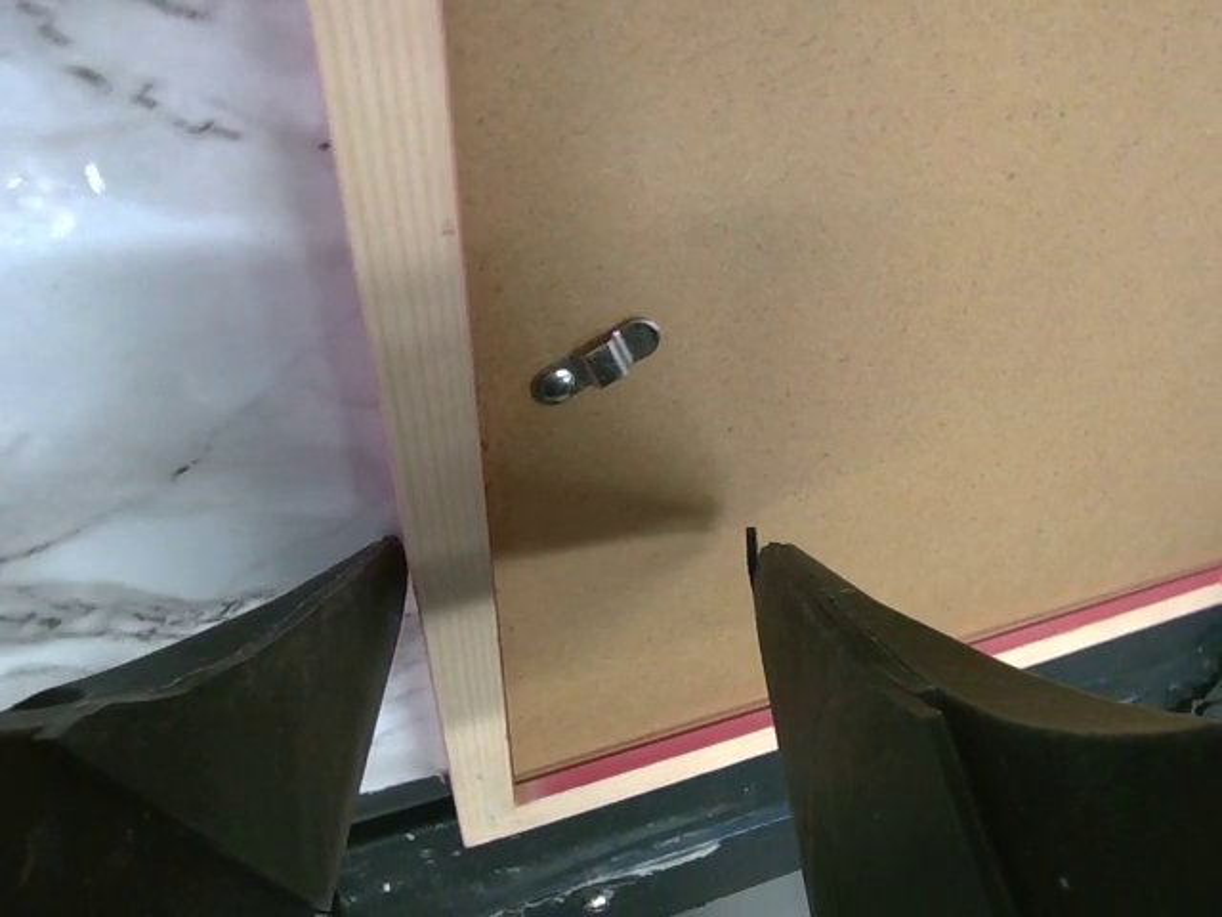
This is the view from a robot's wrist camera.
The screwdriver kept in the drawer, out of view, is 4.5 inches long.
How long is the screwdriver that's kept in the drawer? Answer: 4.5 inches
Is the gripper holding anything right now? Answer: No, its jaws are open and nothing is gripped between them.
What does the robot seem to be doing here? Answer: It seems to be working on the back of a wooden frame, perhaps to turn its metal clip.
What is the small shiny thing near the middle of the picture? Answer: A small metal turn clip
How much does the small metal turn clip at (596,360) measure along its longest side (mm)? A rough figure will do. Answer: 26
